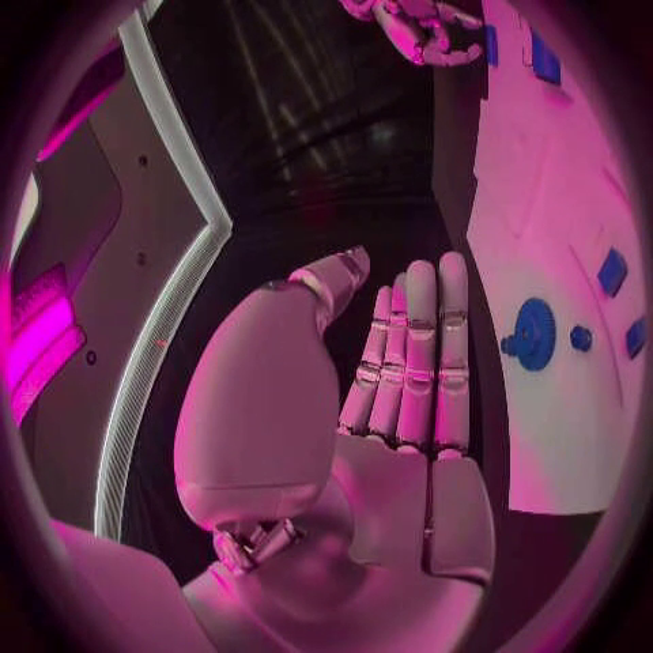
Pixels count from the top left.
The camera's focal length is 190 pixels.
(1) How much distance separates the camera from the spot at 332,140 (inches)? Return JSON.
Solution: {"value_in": 34.4}
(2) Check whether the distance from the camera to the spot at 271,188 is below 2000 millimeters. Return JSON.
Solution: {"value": true}
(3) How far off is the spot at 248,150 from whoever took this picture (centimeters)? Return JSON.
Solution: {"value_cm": 104.0}
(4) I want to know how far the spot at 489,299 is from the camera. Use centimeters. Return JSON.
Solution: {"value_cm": 23.2}
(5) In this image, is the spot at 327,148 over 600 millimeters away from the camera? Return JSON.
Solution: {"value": true}
